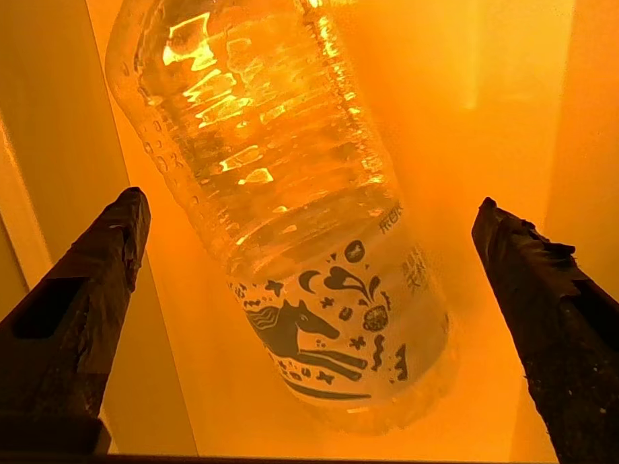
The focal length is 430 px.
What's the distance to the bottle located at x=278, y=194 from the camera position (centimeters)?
~12.3 cm

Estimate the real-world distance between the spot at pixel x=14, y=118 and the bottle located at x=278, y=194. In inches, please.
~3.2 in

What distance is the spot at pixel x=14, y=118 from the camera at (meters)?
~0.121 m

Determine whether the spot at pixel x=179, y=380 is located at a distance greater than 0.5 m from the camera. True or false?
false

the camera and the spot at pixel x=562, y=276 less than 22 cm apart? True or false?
true

